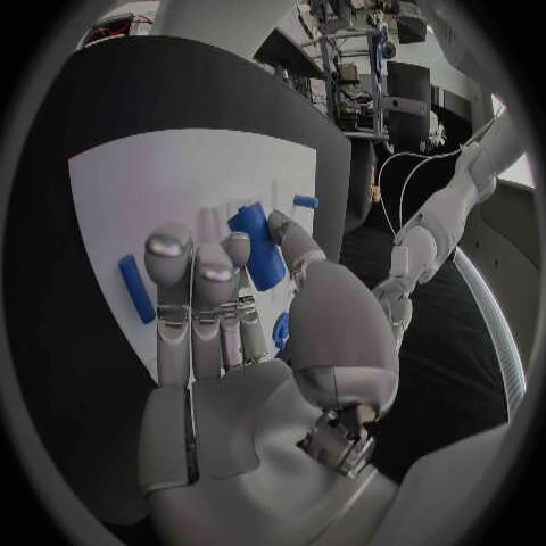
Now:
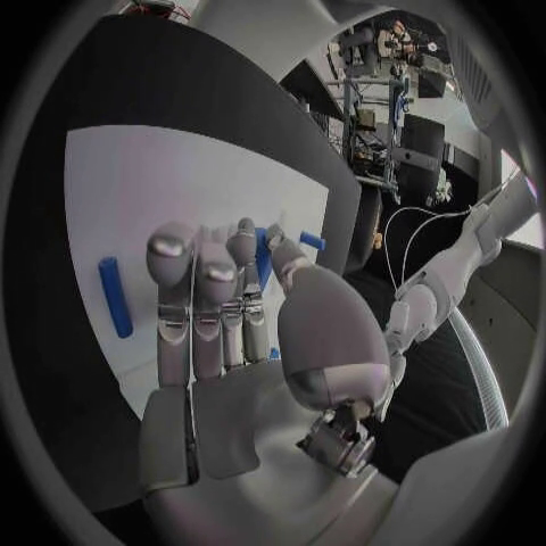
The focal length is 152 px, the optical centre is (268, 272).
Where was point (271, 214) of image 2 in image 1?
[263, 186]
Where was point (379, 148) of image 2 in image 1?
[365, 100]
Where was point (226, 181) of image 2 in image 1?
[218, 165]
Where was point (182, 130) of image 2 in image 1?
[170, 129]
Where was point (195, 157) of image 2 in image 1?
[186, 151]
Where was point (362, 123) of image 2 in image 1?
[344, 78]
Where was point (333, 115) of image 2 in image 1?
[313, 75]
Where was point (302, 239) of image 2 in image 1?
[295, 202]
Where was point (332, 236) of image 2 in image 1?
[327, 194]
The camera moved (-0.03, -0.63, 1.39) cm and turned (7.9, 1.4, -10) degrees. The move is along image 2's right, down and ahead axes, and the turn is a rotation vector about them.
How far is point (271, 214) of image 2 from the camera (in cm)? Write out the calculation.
Same point in image 1: (263, 186)
Lens distortion: too large to triangulate
Depth: about 19.0 cm
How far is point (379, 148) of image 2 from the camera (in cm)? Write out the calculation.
Same point in image 1: (365, 100)
Lens distortion: too large to triangulate
Depth: about 123.1 cm
